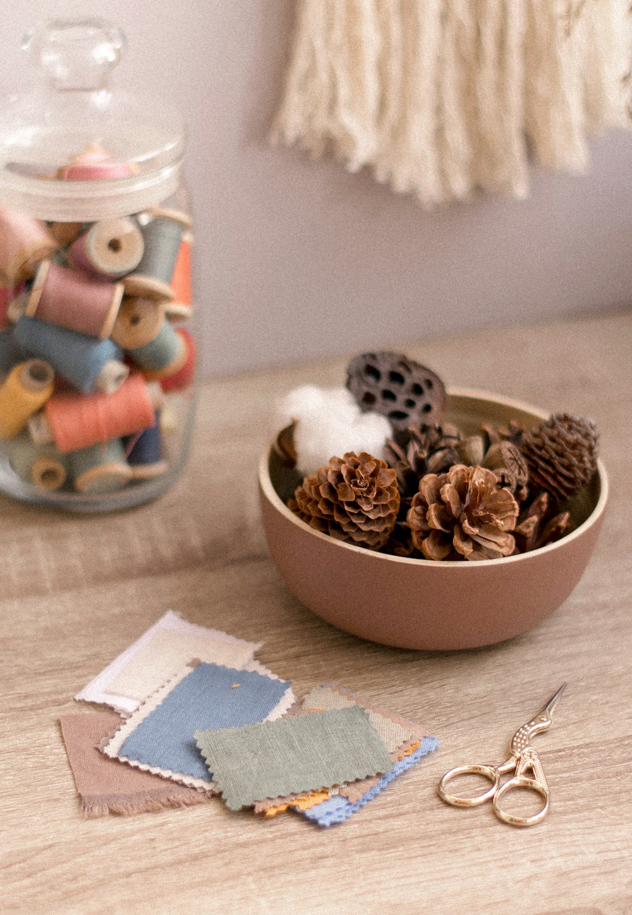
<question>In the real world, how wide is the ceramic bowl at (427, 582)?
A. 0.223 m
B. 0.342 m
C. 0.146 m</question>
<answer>C</answer>
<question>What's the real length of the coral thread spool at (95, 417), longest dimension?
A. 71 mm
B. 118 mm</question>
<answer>A</answer>
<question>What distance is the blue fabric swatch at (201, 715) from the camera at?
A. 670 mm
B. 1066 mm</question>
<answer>A</answer>
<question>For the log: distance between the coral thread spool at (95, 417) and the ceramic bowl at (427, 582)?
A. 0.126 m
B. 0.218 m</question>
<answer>B</answer>
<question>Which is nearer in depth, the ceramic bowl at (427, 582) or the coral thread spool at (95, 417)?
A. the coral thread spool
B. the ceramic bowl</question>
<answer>B</answer>
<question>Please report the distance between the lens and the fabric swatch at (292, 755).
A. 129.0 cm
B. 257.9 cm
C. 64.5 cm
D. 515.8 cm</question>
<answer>C</answer>
